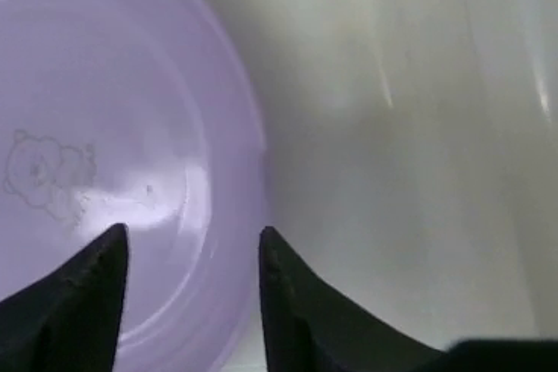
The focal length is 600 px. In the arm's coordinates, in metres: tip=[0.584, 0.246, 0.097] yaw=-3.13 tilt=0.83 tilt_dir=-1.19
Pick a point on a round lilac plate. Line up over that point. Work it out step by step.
Round lilac plate: pixel (31, 87)
Where the gripper would land: (271, 195)
Gap right in the image ≈ -0.102 m
Gap up in the image ≈ 0.039 m
Image right, in the arm's axes = (cos(yaw), sin(yaw)) = (cos(-3.13), sin(-3.13)) = (-1.000, -0.012)
Image up, in the arm's axes = (-sin(yaw), cos(yaw)) = (0.012, -1.000)
Move = gap right × image right + gap up × image up = -0.102 × (-1.000, -0.012) + 0.039 × (0.012, -1.000) = (0.102, -0.038) m
New position = tip + move = (0.584, 0.246) + (0.102, -0.038) = (0.686, 0.208) m
Length of the move = √(0.102² + (-0.038)²) = 0.109 m
Already lined up (within 0.02 m)? 0.109 ≥ 0.02, so no
